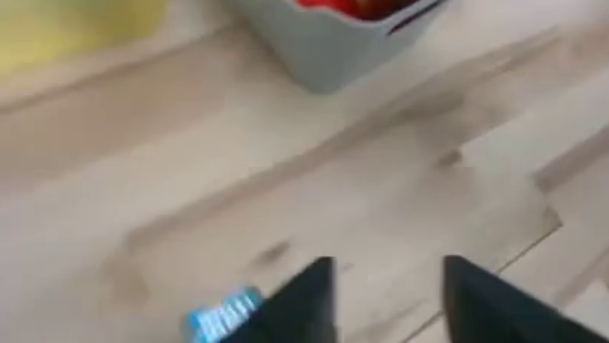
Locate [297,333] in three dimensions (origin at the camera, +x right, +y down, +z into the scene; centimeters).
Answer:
(-0.1, 2.3, 6.8)

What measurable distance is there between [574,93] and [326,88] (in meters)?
0.225

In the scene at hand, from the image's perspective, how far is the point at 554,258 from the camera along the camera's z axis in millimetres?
322

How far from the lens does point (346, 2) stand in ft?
0.899

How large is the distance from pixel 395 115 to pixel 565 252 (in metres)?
0.156

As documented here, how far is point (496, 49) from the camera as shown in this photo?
0.389m

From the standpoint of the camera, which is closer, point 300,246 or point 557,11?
point 300,246

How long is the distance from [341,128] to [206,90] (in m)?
0.089

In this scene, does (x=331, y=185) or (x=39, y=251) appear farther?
(x=331, y=185)

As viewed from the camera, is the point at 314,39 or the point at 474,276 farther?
the point at 314,39

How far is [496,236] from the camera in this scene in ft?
1.041

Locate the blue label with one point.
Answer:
(222, 319)

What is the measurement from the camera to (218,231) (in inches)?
10.79

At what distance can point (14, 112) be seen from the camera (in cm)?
27.4

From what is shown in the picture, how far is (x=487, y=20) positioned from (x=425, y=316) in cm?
26.0

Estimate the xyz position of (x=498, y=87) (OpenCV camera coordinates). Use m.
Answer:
(0.154, -0.067, 0.373)

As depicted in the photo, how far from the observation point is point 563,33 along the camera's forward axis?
1.377 ft

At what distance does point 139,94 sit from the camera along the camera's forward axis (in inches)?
11.66
